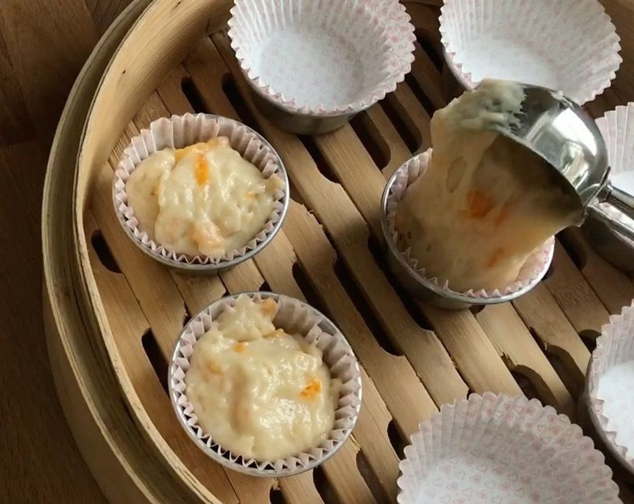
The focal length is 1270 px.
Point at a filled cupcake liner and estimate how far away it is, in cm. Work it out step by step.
Location: (292, 325)
Endpoints: (169, 381), (360, 385)
Apparent size = √((360 - 169)² + (385 - 381)²) = 191 px
True size ≈ 7.0 cm
Distance = focal length · true size / apparent size = 1270 · 7.0 / 191 = 46.5 cm
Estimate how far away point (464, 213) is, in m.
0.467
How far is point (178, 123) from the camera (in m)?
0.500
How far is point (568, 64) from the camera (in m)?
0.562
